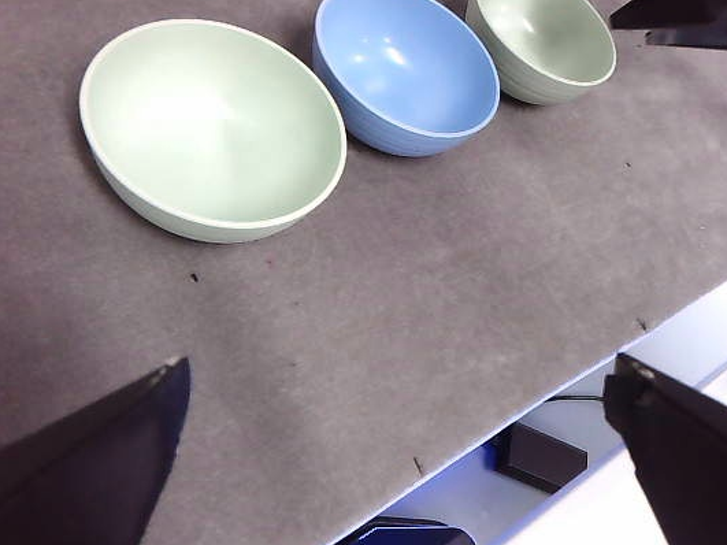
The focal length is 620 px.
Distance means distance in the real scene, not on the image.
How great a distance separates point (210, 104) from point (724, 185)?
1.626 feet

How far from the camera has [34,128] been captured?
35.8 cm

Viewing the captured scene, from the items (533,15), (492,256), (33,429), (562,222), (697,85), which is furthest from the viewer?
(697,85)

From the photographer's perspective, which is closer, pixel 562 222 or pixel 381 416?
pixel 381 416

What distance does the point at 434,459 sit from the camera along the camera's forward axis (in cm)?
35.2

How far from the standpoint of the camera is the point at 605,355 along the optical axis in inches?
17.06

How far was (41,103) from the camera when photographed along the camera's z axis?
366 millimetres

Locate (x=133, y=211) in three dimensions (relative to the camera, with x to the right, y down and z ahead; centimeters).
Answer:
(-12.8, -3.4, 35.6)

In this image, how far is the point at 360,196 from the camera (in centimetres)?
42.1

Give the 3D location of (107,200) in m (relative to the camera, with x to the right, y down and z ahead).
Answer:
(-0.141, -0.040, 0.353)

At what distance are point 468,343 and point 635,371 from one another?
299mm

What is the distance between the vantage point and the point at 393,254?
40.8 cm

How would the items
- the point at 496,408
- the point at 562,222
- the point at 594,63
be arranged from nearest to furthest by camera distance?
the point at 496,408, the point at 562,222, the point at 594,63

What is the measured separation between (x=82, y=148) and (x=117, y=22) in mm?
104

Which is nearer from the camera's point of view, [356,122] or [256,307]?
[256,307]

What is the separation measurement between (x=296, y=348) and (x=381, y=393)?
55 millimetres

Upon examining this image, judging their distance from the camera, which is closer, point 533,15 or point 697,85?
point 533,15

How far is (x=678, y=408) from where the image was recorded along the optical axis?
8.8 centimetres

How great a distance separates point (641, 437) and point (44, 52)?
401 millimetres

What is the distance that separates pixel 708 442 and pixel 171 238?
12.51 inches

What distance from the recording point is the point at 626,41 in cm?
65.5

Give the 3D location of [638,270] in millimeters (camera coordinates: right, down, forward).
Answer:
(221, -2, 489)

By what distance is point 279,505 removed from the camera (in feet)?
1.024
